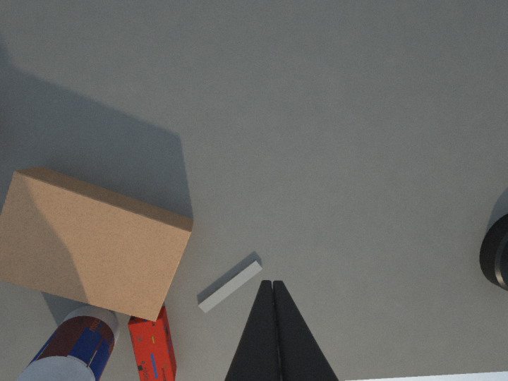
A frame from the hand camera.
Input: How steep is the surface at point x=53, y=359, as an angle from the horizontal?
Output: 90°.
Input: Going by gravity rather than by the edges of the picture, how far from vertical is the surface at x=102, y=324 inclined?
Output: 1°.
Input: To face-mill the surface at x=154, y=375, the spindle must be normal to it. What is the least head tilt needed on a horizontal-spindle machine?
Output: 90°.
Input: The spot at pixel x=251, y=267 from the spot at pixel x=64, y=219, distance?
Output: 156mm.
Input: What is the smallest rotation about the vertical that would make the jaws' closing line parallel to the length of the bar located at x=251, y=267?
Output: 38°.
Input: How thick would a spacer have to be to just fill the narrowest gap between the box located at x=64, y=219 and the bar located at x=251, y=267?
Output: 32mm.
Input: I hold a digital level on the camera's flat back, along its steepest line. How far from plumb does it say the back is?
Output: 76°.
